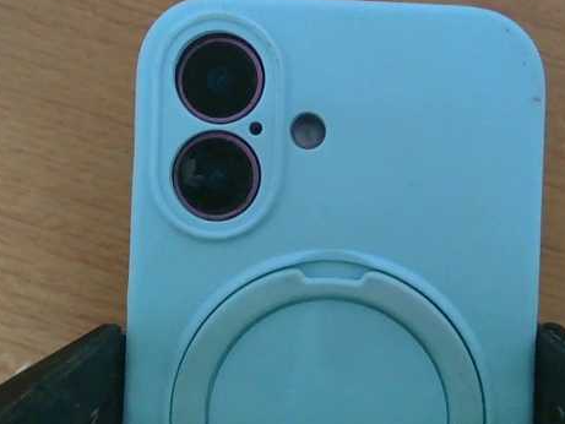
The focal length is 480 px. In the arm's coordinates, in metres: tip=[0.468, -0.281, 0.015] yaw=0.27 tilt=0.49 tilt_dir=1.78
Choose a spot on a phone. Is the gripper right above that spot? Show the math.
Phone: at (337, 197)
Spot straight below the gripper: (327, 353)
Error right in the image: about 0.001 m
Error up in the image: about 0.031 m
Image right, in the arm's axes = (cos(yaw), sin(yaw)) = (cos(0.27), sin(0.27)) = (0.964, 0.267)
Image up, in the arm's axes = (-sin(yaw), cos(yaw)) = (-0.267, 0.964)
Move = error right * image right + error up * image up = 0.001 * (0.964, 0.267) + 0.031 * (-0.267, 0.964) = (-0.007, 0.030) m
Target = tip + move = (0.468, -0.281) + (-0.007, 0.030) = (0.461, -0.251) m
Distance to move = sqrt((-0.007)^2 + 0.030^2) = 0.031 m
Lined up (within 0.02 m)? 0.031 >= 0.02, so no
